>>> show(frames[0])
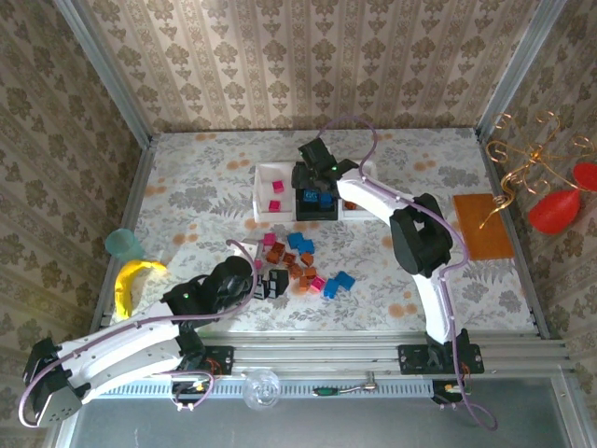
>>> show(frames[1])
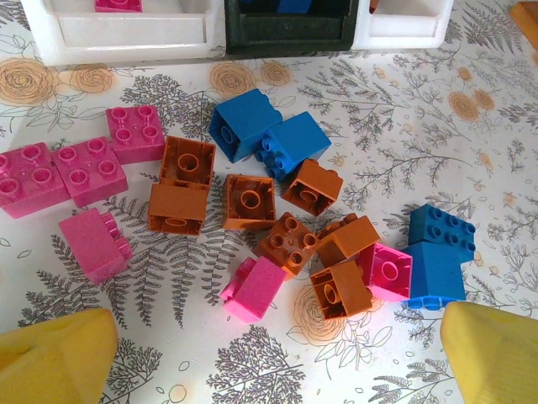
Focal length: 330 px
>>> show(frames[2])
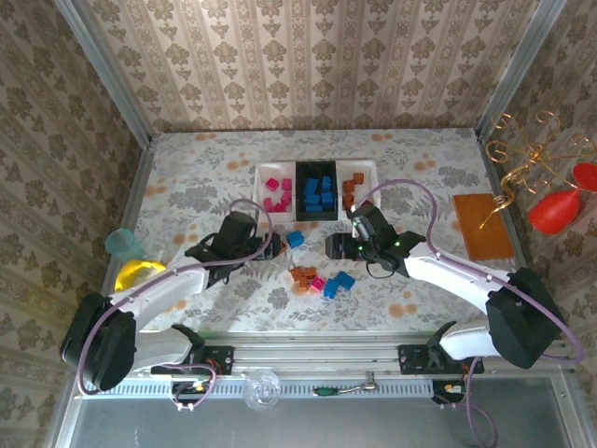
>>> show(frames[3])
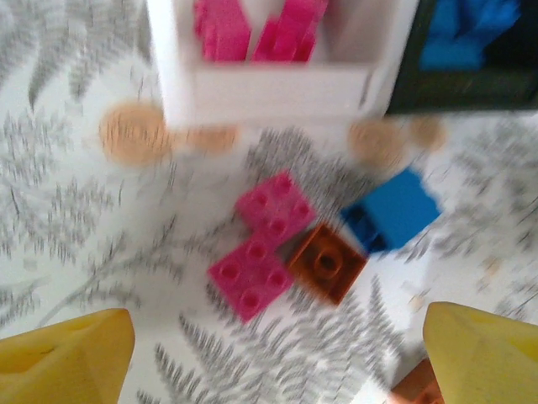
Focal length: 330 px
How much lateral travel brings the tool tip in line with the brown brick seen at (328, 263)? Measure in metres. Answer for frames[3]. The off-center distance of the brown brick seen at (328, 263) from the gripper centerline is 0.027 metres right.
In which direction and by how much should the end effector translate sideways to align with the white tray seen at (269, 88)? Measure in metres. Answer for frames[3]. The horizontal offset in the image from the tool tip to the white tray seen at (269, 88) is 0.003 metres left.
